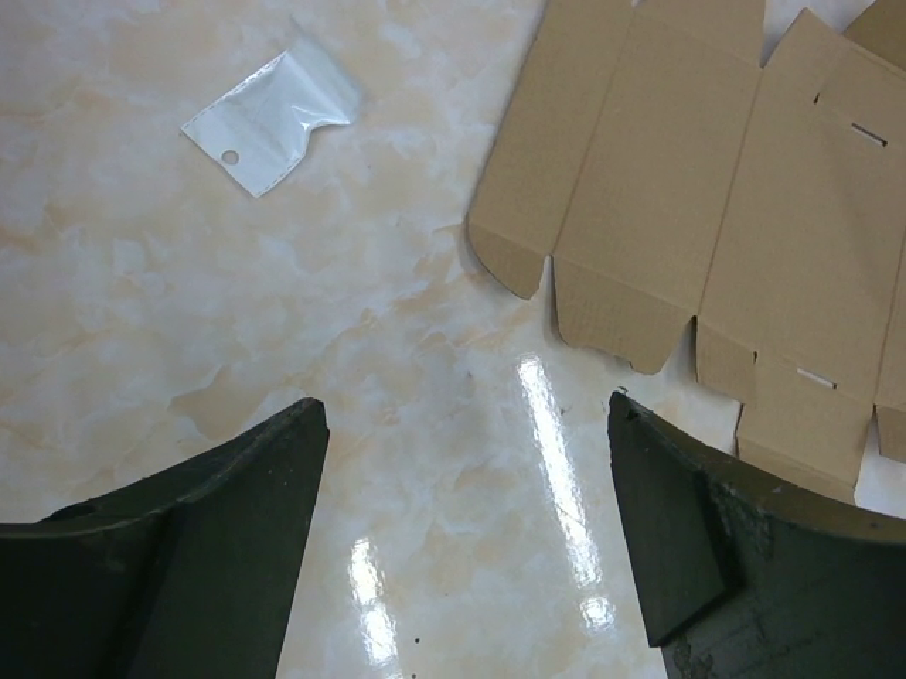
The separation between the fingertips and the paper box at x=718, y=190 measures 26.7 cm.
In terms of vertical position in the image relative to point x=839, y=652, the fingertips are further up.
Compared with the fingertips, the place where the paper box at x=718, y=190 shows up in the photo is higher.
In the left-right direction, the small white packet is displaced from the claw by 10.2 cm left.
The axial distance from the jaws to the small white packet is 17.1 cm.
